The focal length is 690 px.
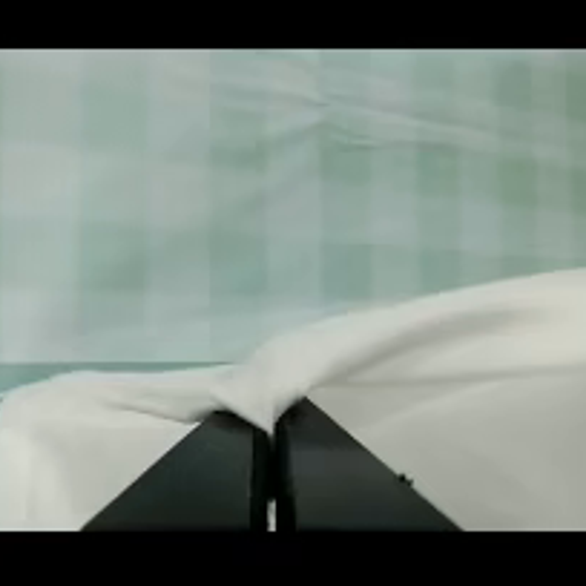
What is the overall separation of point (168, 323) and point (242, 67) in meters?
0.172

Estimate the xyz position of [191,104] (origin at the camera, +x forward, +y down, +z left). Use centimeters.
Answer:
(42.2, -11.5, 6.2)

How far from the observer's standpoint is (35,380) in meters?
0.359

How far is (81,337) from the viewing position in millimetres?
373

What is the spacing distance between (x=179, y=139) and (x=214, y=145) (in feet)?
0.072

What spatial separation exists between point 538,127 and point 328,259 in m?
0.228

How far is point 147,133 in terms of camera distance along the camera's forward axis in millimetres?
407

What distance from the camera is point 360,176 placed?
0.472m

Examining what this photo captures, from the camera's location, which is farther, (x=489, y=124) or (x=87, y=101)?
(x=489, y=124)

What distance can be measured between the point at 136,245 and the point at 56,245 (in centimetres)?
4.4

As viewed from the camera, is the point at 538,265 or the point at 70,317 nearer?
the point at 70,317

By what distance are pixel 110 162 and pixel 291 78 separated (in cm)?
13.8

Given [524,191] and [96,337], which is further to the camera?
[524,191]

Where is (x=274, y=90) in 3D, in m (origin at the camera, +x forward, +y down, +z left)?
(0.450, -0.132, 0.012)

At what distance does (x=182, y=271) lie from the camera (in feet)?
1.328

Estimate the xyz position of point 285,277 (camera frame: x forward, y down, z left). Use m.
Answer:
(0.437, -0.010, 0.005)

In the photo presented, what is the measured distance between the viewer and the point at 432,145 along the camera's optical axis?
504mm

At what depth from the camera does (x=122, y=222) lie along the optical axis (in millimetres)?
392

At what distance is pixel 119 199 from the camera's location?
393 mm

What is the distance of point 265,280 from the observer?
1.409 feet

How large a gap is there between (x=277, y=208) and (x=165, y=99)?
3.74 inches
